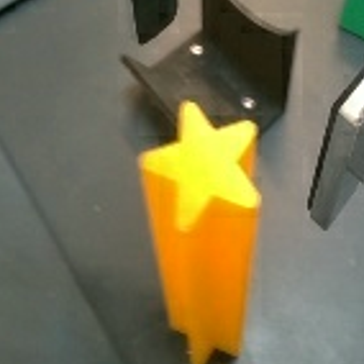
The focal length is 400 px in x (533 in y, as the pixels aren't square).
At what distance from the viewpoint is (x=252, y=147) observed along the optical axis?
0.605ft

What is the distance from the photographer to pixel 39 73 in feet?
1.405

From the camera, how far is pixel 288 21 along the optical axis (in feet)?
1.444

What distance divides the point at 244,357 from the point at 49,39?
0.329 m

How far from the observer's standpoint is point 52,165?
1.230 feet

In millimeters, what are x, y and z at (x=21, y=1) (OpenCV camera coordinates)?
(-188, -161, 484)

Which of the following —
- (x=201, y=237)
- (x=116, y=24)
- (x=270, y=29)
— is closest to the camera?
(x=201, y=237)

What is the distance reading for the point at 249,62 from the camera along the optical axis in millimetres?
387

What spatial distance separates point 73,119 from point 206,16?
15.6cm

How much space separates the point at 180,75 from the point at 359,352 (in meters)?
0.249

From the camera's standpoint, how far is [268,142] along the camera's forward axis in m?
0.369

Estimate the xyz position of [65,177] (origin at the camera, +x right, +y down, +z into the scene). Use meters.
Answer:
(-0.104, -0.003, 0.368)

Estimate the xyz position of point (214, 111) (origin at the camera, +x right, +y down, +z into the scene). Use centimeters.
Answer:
(3.1, -5.0, 38.0)

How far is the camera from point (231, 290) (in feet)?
0.719

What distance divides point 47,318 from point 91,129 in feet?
0.522

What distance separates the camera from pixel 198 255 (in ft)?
0.618

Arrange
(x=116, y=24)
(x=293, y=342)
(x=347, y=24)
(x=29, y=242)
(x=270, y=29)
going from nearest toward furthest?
(x=293, y=342) < (x=29, y=242) < (x=270, y=29) < (x=347, y=24) < (x=116, y=24)

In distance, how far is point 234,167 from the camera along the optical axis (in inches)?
6.83

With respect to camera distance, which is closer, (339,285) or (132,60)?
(339,285)

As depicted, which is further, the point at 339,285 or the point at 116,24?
the point at 116,24

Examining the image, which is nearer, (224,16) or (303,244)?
(303,244)

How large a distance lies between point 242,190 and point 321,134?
230mm

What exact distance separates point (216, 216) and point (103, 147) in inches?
8.83
